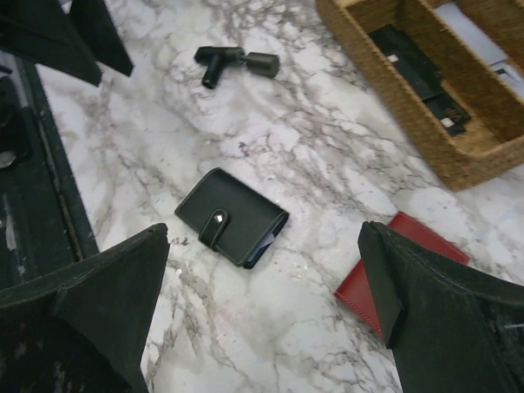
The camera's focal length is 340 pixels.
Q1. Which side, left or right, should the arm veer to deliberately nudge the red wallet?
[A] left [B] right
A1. [B]

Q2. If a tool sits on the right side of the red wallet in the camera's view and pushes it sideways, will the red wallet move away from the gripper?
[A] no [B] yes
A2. [A]

